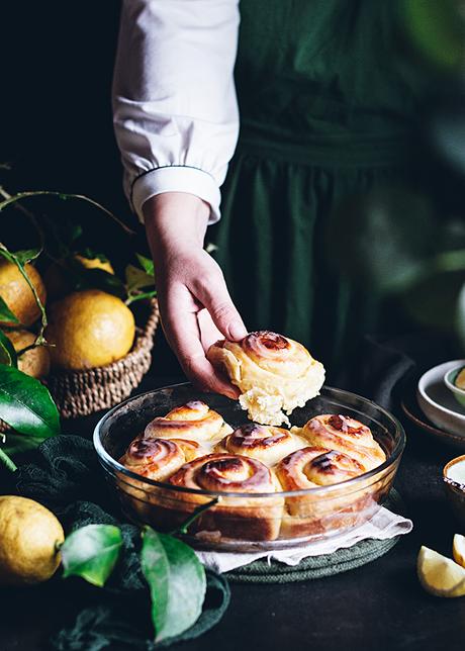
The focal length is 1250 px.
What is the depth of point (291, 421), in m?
1.206
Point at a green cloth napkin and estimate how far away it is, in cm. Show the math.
Position in the image: (125, 586)
Opposite edges: (42, 443), (158, 647)
Span in the image = √((158 − 42)² + (647 − 443)²) = 235 px
Physical span ≈ 18.8 cm
Depth = focal length × physical span ÷ span in the image = 1250 × 18.8 ÷ 235 = 100.0 cm
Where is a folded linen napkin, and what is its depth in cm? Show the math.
Position in the image: (295, 555)
Opposite edges: (206, 565), (412, 523)
Span in the image = √((412 − 206)² + (565 − 523)²) = 210 px
Physical span ≈ 17.2 cm
Depth = focal length × physical span ÷ span in the image = 1250 × 17.2 ÷ 210 = 102.4 cm
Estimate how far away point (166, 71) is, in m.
1.370
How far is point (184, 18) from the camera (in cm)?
137.5
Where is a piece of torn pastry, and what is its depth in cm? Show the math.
Position in the image: (269, 374)
Opposite edges: (210, 346), (313, 396)
Span in the image = √((313 − 210)² + (396 − 346)²) = 114 px
Physical span ≈ 10.5 cm
Depth = focal length × physical span ÷ span in the image = 1250 × 10.5 ÷ 114 = 115.1 cm
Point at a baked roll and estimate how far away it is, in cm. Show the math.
Position in the image: (228, 506)
Opposite edges: (169, 479), (281, 513)
Span in the image = √((281 − 169)² + (513 − 479)²) = 117 px
Physical span ≈ 9.4 cm
Depth = focal length × physical span ÷ span in the image = 1250 × 9.4 ÷ 117 = 100.4 cm
